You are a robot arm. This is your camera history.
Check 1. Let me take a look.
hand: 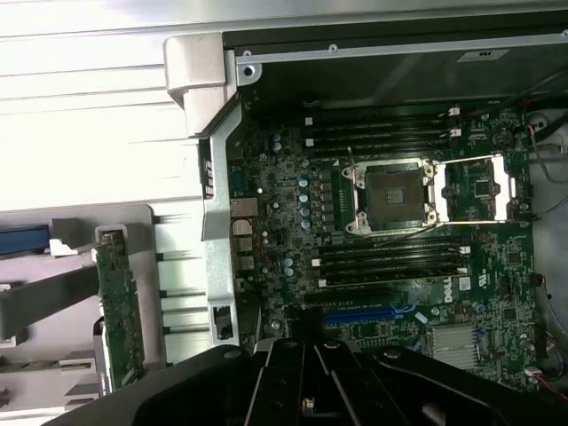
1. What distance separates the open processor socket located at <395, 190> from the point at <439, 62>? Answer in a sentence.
It's about 13.5 centimeters.
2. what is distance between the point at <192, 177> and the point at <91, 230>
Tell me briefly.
Approximately 11.9 centimeters.
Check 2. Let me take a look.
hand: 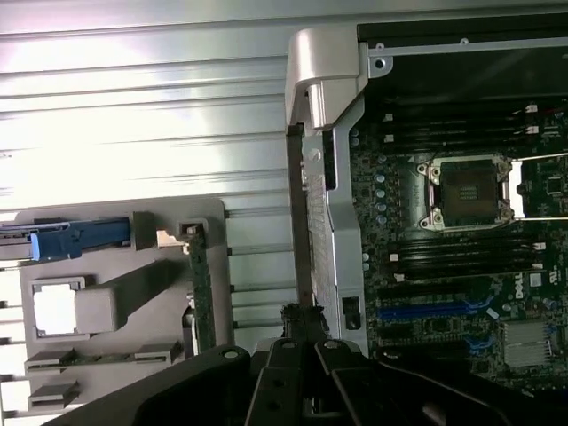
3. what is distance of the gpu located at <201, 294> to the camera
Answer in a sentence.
Its depth is about 30.5 centimeters.
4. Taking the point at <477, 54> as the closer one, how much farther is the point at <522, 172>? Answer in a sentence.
It's 13.1 centimeters deeper.
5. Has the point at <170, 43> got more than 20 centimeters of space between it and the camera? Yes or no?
Yes
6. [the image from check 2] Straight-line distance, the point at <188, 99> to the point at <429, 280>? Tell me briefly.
Just about 31.2 centimeters.
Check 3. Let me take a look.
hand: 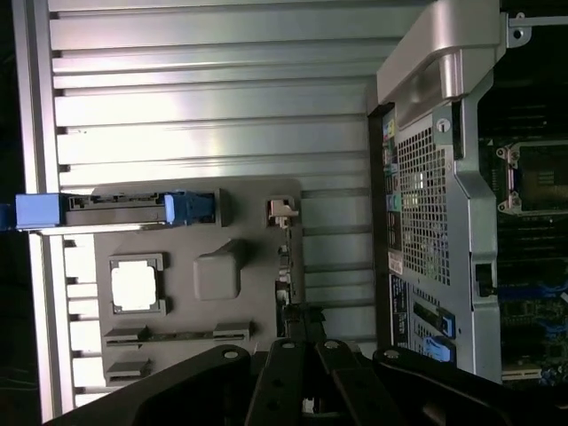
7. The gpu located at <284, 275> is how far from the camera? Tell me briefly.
30.1 centimeters from the camera.
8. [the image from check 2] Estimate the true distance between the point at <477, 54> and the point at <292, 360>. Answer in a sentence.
The distance is about 21.5 centimeters.
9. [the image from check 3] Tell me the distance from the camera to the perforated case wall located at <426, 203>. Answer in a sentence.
That's 26.4 centimeters.
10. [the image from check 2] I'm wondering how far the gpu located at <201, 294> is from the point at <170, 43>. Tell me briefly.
Approximately 26.1 centimeters.
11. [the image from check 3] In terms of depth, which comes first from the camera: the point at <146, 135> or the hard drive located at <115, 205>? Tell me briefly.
Should be the hard drive located at <115, 205>.
